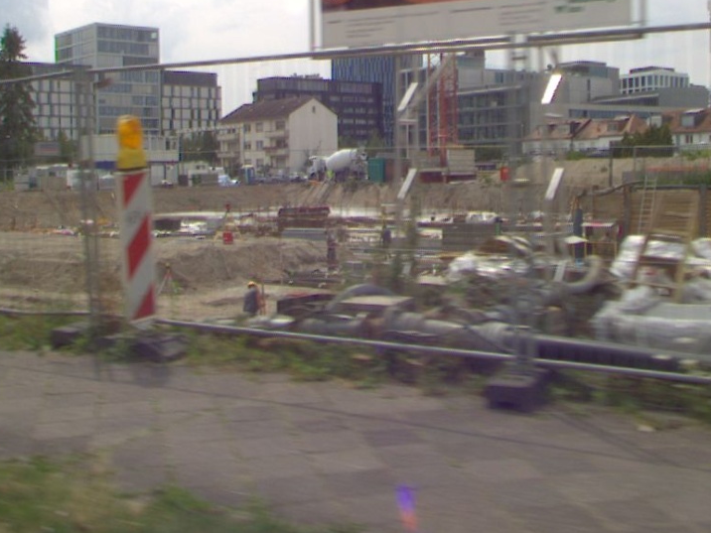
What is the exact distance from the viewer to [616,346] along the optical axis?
554 centimetres

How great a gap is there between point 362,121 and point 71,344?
273 centimetres

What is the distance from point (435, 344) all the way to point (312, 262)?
124 ft

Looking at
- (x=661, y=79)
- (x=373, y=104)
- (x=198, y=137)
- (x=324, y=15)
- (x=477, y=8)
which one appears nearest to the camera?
(x=661, y=79)

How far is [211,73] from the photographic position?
6.60 meters

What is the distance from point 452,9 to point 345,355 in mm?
3515

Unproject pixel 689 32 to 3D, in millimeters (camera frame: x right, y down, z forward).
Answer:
(1713, -1157, 4957)

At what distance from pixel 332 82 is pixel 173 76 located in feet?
4.16

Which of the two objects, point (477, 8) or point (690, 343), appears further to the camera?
point (477, 8)

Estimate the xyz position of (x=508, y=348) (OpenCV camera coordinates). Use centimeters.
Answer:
(90, 46, 582)

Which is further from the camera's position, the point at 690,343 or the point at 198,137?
the point at 198,137

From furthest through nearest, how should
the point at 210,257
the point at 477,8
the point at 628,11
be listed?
the point at 210,257 → the point at 477,8 → the point at 628,11

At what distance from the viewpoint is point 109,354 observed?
684 cm

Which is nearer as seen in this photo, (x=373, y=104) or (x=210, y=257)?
(x=373, y=104)

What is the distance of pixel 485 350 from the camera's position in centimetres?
589

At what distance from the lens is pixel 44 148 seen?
7437mm

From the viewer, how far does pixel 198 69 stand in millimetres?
6657

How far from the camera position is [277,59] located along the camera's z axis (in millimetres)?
6268

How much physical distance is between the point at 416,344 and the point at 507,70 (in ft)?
5.75

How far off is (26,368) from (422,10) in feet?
14.6

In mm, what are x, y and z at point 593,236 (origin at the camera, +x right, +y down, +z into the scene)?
(9714, -1219, 40062)

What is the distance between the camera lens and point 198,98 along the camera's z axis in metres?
6.67

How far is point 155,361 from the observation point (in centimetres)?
673
